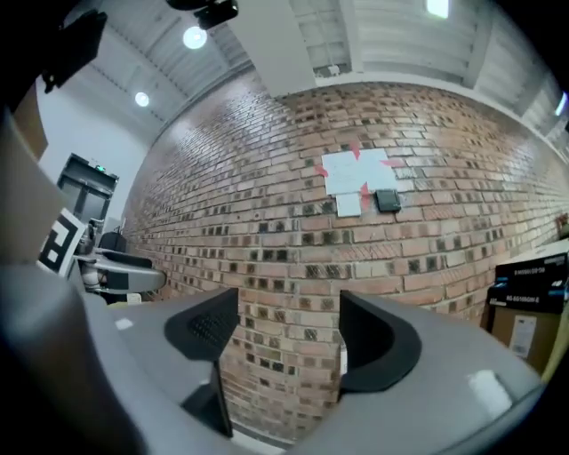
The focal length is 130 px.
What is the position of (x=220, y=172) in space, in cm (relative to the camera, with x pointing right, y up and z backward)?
(-44.2, 35.8, -81.5)

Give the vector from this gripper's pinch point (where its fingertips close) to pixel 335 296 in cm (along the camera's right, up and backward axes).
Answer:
(17.8, -19.3, -31.8)

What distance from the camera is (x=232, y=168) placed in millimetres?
780

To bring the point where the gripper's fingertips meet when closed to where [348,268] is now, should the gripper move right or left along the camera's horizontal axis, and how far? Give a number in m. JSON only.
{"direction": "right", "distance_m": 0.221}

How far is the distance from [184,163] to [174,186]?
0.847 feet

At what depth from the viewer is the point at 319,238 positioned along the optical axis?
0.496 metres

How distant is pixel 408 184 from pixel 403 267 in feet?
1.081

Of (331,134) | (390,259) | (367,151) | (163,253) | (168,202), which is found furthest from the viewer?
(168,202)

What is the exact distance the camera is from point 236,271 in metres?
0.581

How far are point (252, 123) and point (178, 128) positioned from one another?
2.467 metres

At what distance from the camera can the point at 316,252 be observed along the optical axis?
1.600 feet

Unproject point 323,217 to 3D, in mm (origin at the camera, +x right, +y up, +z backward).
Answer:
(141, 35, -512)

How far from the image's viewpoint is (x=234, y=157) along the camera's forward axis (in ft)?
2.651

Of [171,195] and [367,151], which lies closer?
[367,151]

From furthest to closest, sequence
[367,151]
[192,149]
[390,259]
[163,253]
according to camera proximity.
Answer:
[192,149]
[163,253]
[367,151]
[390,259]

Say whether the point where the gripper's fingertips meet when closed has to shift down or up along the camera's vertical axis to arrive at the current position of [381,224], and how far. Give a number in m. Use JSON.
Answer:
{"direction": "up", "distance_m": 0.059}

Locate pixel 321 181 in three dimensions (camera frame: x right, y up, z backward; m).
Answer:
(0.148, 0.191, -0.551)

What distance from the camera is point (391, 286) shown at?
36.7 centimetres

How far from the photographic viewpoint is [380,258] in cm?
40.4

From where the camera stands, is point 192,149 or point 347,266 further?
point 192,149

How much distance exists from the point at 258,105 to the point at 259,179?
866 mm

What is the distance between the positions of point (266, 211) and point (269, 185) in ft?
0.458

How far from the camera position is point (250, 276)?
55.2 centimetres

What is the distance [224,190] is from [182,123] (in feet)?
8.840

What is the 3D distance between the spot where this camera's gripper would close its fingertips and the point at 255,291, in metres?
0.491

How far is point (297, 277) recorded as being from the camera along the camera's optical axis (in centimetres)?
48.6

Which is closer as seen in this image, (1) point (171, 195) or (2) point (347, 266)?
(2) point (347, 266)
